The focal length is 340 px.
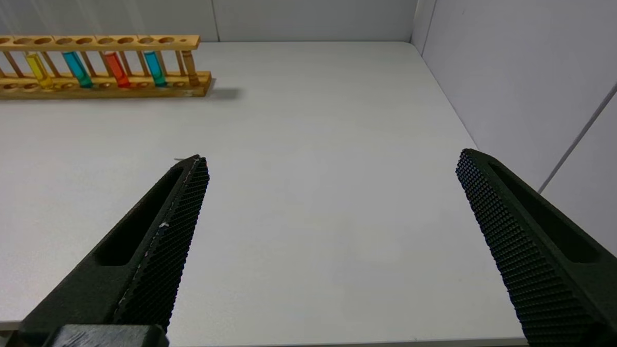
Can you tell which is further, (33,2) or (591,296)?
(33,2)

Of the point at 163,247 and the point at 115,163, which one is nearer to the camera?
the point at 163,247

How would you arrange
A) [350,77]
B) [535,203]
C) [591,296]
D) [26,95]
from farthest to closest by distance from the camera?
[350,77], [26,95], [535,203], [591,296]

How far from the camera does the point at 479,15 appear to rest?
0.50m

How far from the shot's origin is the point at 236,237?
0.33 m

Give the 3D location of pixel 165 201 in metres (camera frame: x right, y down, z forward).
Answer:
(-0.040, 0.008, 0.094)

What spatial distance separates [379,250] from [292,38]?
23.25 inches

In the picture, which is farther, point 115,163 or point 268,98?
point 268,98

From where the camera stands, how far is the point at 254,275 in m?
0.30

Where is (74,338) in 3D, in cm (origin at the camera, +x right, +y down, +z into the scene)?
(-3.7, 2.6, 5.3)

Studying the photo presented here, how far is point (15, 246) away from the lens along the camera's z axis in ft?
0.92

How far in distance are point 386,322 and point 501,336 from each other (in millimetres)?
99

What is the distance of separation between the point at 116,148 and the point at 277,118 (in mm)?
228

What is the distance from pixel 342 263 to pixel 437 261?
96 mm

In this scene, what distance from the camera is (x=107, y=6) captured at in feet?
2.28

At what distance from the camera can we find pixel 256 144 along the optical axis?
0.47m

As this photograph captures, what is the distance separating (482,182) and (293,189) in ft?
1.00

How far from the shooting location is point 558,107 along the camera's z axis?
1.160ft

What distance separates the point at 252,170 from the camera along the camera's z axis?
1.393 ft

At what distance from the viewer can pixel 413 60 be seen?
2.411ft

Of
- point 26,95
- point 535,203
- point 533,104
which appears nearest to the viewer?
point 535,203

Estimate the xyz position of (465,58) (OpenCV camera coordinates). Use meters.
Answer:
(0.254, -0.186, 0.546)

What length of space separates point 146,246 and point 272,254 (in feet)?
0.82
